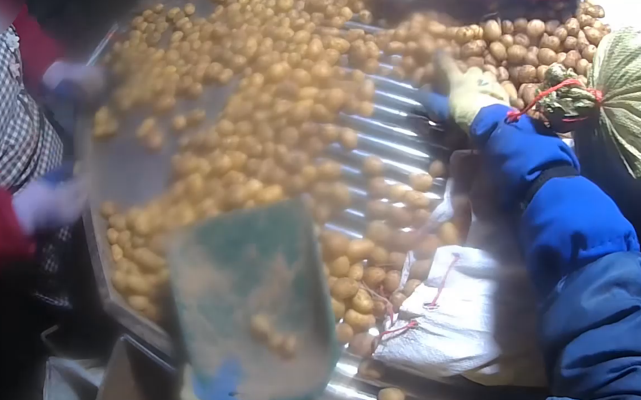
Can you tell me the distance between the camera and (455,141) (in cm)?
48.0

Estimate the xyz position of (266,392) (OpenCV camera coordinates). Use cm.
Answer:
(-6.6, 22.9, 35.8)

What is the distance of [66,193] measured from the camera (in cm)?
42.6

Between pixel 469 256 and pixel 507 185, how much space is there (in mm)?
107

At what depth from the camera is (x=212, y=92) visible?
62.6 centimetres

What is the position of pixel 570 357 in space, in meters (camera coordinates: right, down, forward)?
(0.169, 0.107, 0.168)

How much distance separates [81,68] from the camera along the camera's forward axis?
1.897 ft

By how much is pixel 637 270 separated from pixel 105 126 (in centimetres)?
83.9

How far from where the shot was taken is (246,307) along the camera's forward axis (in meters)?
0.423

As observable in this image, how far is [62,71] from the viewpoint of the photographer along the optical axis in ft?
1.741

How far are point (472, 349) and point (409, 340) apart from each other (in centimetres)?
7.8

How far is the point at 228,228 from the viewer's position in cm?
40.1

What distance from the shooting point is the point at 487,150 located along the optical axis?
0.361 meters

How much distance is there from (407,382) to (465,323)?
0.422 feet

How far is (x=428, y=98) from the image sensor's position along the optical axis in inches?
20.35

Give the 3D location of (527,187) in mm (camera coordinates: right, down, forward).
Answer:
(208, -13, 299)
